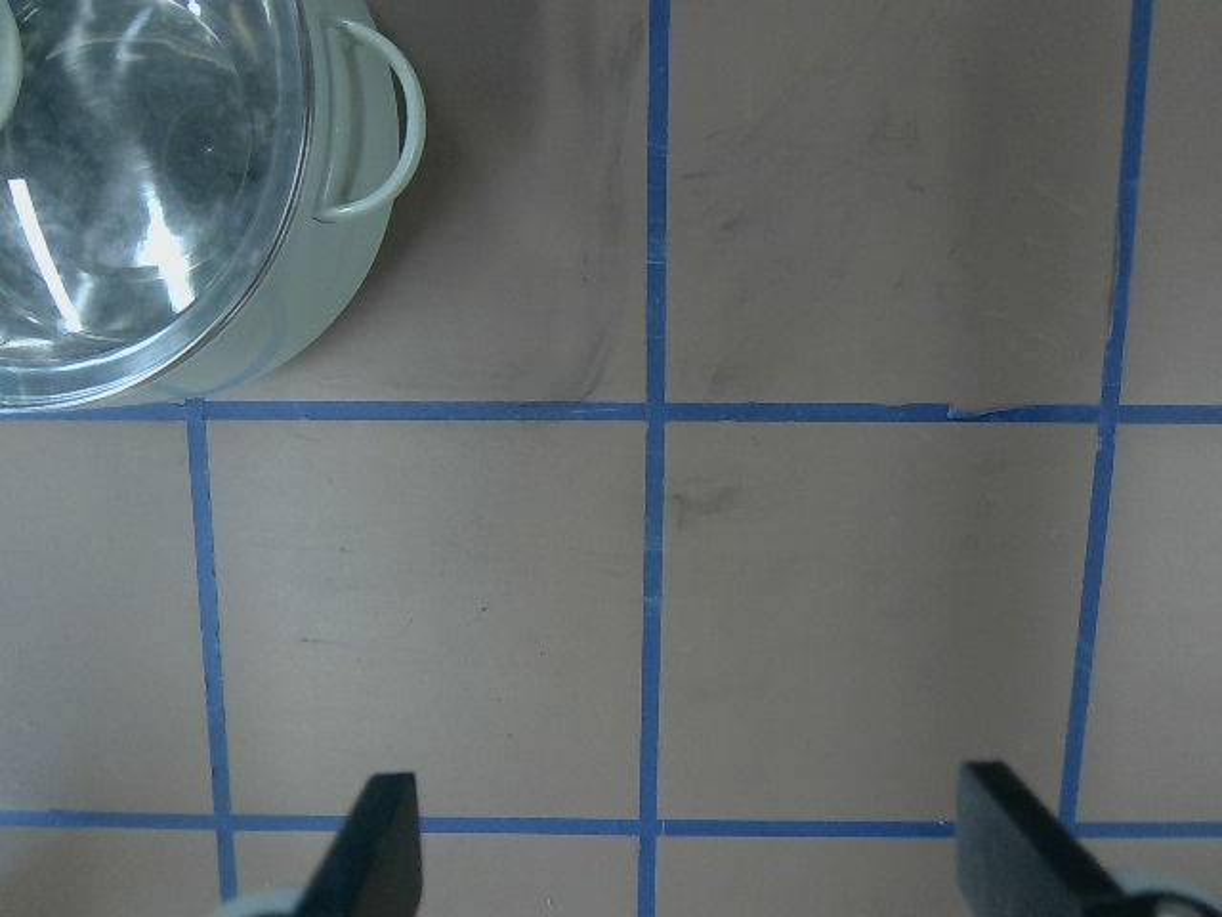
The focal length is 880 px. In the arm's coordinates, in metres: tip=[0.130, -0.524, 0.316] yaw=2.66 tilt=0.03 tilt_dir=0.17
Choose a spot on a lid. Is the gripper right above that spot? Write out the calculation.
Lid: pixel (155, 128)
Spot straight below the gripper: (652, 503)
Gap right in the picture ≈ -0.216 m
Gap up in the picture ≈ 0.180 m
Picture right, in the arm's axes = (cos(yaw), sin(yaw)) = (cos(2.66), sin(2.66)) = (-0.886, 0.463)
Picture up, in the arm's axes = (-sin(yaw), cos(yaw)) = (-0.463, -0.886)
Move = gap right * picture right + gap up * picture up = -0.216 * (-0.886, 0.463) + 0.180 * (-0.463, -0.886) = (0.108, -0.259) m
Goal = tip + move = (0.130, -0.524) + (0.108, -0.259) = (0.238, -0.783) m
Distance to move = sqrt(0.108^2 + (-0.259)^2) = 0.281 m
Lined up (within 0.02 m)? 0.281 >= 0.02, so no
